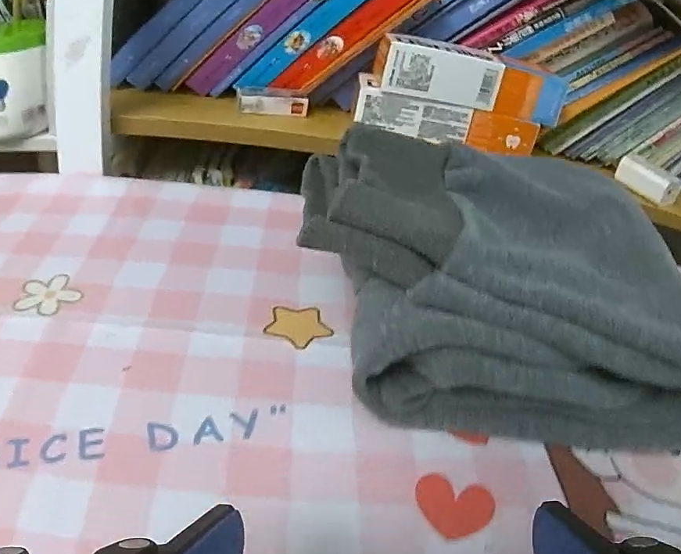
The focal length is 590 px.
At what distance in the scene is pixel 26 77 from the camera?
1.424ft

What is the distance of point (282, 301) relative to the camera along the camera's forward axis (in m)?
0.316

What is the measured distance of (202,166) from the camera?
0.505 meters

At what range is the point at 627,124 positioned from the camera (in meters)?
0.483

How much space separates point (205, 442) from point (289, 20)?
34.8cm

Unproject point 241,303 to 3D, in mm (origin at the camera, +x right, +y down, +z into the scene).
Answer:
(-53, 13, 310)

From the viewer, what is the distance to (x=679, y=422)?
0.831ft

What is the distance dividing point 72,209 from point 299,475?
10.22 inches

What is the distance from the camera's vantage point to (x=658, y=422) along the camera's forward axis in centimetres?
25.3

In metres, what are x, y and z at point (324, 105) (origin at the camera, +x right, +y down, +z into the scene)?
(-0.016, -0.149, 0.490)

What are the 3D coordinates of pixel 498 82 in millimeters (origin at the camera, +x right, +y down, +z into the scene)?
(116, -151, 417)

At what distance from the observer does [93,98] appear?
0.386m

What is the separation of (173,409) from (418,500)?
0.111 metres

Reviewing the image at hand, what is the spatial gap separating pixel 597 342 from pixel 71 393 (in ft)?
0.757

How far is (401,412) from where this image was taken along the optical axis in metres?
0.246

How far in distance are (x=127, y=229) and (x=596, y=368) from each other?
0.285 meters

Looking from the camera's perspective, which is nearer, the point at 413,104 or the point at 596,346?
the point at 596,346

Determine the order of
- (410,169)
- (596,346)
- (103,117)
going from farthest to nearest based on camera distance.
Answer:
(103,117) > (410,169) > (596,346)

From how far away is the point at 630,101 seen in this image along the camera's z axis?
47.3cm

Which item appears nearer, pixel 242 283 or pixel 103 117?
pixel 242 283

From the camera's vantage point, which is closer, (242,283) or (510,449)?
(510,449)

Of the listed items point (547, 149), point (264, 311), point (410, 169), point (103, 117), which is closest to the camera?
point (410, 169)

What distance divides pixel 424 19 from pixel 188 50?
194 millimetres
